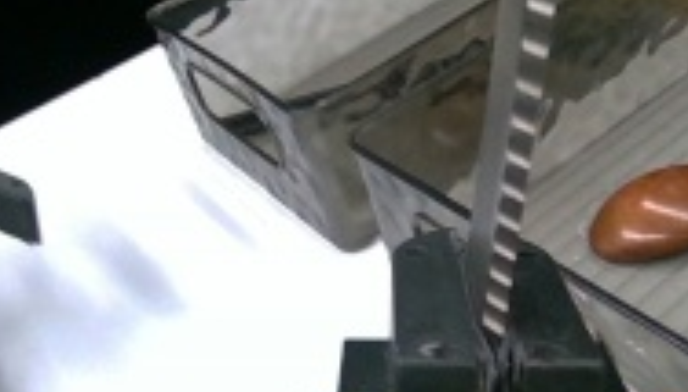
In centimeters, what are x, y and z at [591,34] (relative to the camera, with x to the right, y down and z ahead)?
(10.3, -6.7, 32.9)

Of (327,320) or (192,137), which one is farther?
(192,137)

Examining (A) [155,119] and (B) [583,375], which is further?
(A) [155,119]

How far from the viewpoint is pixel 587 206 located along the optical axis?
328 mm

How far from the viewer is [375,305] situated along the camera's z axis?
1.040ft

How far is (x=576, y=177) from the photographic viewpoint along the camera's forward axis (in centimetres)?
34.5

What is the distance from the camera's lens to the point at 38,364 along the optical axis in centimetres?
34.8

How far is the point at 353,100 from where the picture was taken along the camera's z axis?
12.13 inches

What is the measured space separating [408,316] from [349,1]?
0.410 metres

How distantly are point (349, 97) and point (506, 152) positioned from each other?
231mm

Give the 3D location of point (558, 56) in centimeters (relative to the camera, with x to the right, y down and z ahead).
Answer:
(8.7, -5.6, 32.2)

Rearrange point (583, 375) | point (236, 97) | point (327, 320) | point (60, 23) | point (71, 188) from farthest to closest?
point (60, 23), point (71, 188), point (236, 97), point (327, 320), point (583, 375)

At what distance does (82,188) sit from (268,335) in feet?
0.594

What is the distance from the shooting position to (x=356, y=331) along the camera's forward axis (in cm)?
30.9

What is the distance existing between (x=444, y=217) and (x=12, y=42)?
93.7 centimetres

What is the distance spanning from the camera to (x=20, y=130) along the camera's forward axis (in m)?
0.522

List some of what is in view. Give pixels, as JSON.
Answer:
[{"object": "serrated blade", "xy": [521, 71]}]

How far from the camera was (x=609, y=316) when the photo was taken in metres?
0.191
